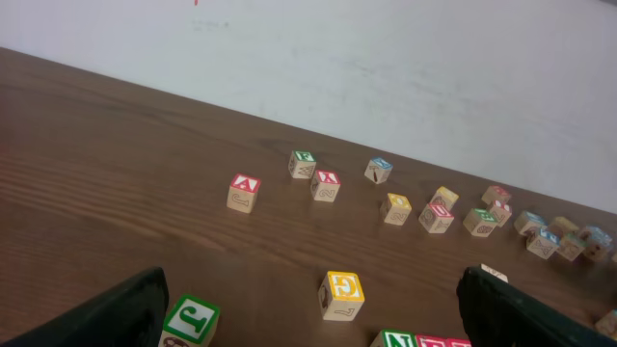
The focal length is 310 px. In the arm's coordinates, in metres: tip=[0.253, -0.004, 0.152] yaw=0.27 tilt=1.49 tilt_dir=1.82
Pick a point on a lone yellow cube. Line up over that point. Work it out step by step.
Lone yellow cube: pixel (343, 295)
Going straight down, the gripper lands: below the image
Offset right in the image ~ 0.072 m
Offset up in the image ~ 0.114 m
Image right, in the arm's axes = (cos(yaw), sin(yaw)) = (cos(0.27), sin(0.27)) = (0.964, 0.267)
Image up, in the arm's axes = (-sin(yaw), cos(yaw)) = (-0.267, 0.964)
Move = offset right * image right + offset up * image up = 0.072 * (0.964, 0.267) + 0.114 * (-0.267, 0.964) = (0.039, 0.129) m
Target = tip + move = (0.253, -0.004) + (0.039, 0.129) = (0.292, 0.125) m
Distance to move = sqrt(0.039**2 + 0.129**2) = 0.135 m
Lined up already (within 0.02 m)? 0.135 >= 0.02, so no
